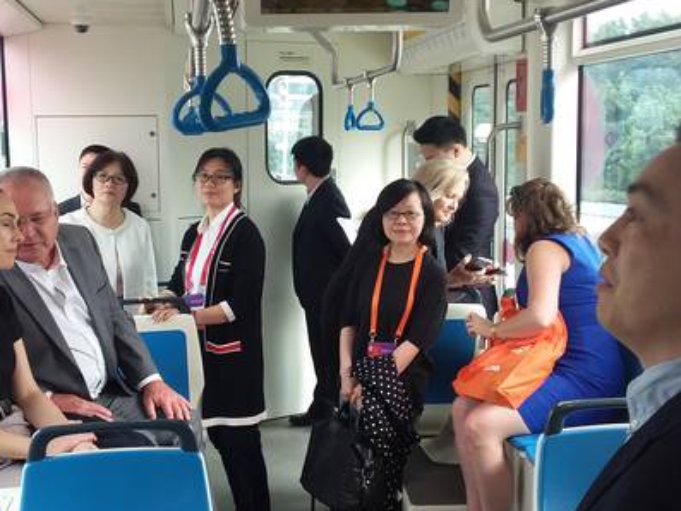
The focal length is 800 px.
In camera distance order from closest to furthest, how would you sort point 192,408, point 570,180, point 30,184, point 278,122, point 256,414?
point 30,184 < point 192,408 < point 256,414 < point 570,180 < point 278,122

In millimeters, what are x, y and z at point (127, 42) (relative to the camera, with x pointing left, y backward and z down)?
(1327, -4883, -1335)

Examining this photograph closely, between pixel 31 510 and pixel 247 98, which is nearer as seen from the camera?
pixel 31 510

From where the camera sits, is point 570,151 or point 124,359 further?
point 570,151

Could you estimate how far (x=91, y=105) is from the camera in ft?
16.0

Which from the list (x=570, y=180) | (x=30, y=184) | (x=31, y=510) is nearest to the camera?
(x=31, y=510)

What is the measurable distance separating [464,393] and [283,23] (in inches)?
70.4

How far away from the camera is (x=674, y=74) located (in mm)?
3481

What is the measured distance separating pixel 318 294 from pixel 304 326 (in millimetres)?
839

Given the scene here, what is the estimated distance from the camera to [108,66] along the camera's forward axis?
4.88 m

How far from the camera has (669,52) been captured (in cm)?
348

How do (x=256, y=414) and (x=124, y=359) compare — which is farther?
(x=256, y=414)

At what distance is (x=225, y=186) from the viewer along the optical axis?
3.65m

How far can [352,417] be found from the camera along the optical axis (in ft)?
10.2

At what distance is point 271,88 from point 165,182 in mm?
896

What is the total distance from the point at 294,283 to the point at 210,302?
1120 mm

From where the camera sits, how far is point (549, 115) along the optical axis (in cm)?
210

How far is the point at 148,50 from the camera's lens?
16.2 feet

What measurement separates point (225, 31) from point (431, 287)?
1.81 m

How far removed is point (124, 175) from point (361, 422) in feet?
6.23

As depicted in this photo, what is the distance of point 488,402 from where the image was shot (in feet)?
9.87

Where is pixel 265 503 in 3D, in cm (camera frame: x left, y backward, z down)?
(33, -344, 107)

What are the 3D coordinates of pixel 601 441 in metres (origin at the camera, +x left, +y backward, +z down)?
(-0.71, -2.25, 0.51)
